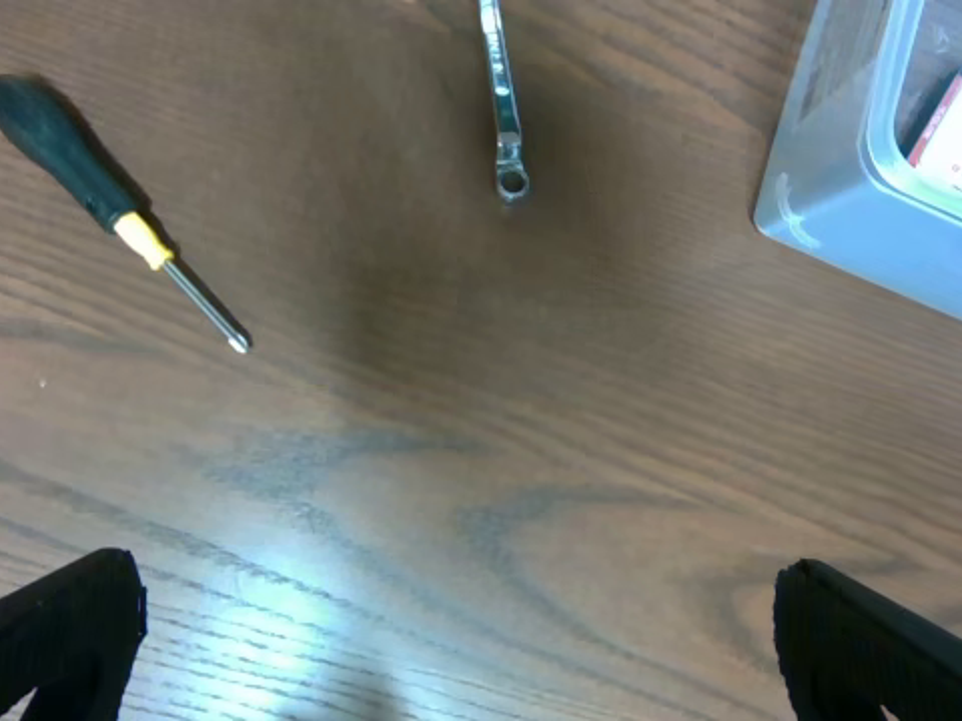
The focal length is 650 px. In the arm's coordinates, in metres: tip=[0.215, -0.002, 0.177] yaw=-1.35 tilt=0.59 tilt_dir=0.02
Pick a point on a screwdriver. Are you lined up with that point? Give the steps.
Screwdriver: pixel (31, 111)
Going straight down, the gripper lands at: (398, 489)
Gap right in the picture ≈ -0.154 m
Gap up in the picture ≈ 0.151 m
Picture right, in the arm's axes = (cos(yaw), sin(yaw)) = (cos(-1.35), sin(-1.35)) = (0.219, -0.976)
Picture up, in the arm's axes = (-sin(yaw), cos(yaw)) = (0.976, 0.219)
Move = gap right × picture right + gap up × picture up = -0.154 × (0.219, -0.976) + 0.151 × (0.976, 0.219) = (0.114, 0.183) m
New position = tip + move = (0.215, -0.002) + (0.114, 0.183) = (0.329, 0.181) m
Length of the move = √(0.114² + 0.183²) = 0.216 m
Lined up (within 0.02 m)? 0.216 ≥ 0.02, so no
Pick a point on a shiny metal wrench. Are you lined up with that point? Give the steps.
Shiny metal wrench: pixel (512, 177)
Going straight down, the gripper lands at: (398, 489)
Gap right in the picture ≈ 0.047 m
Gap up in the picture ≈ 0.141 m
Picture right, in the arm's axes = (cos(yaw), sin(yaw)) = (cos(-1.35), sin(-1.35)) = (0.219, -0.976)
Picture up, in the arm's axes = (-sin(yaw), cos(yaw)) = (0.976, 0.219)
Move = gap right × picture right + gap up × picture up = 0.047 × (0.219, -0.976) + 0.141 × (0.976, 0.219) = (0.148, -0.015) m
New position = tip + move = (0.215, -0.002) + (0.148, -0.015) = (0.363, -0.017) m
Length of the move = √(0.148² + (-0.015)²) = 0.149 m
Lined up (within 0.02 m)? 0.149 ≥ 0.02, so no
